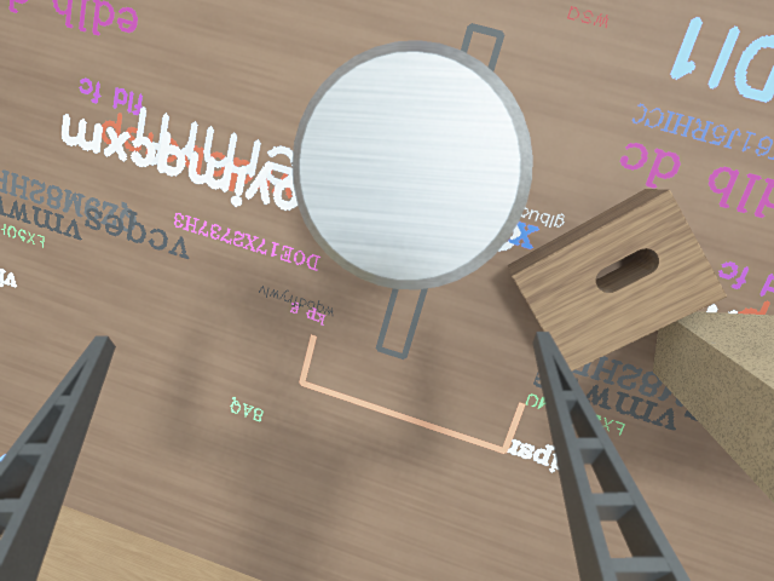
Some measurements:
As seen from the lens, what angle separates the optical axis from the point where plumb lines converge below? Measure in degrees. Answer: about 15°
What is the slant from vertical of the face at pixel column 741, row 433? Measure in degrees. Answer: about 0°
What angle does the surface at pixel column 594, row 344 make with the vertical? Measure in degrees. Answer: about 90°
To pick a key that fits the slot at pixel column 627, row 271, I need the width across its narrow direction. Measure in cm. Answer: about 1.2cm
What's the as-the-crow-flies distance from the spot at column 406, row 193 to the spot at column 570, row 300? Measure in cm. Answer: about 11.2cm
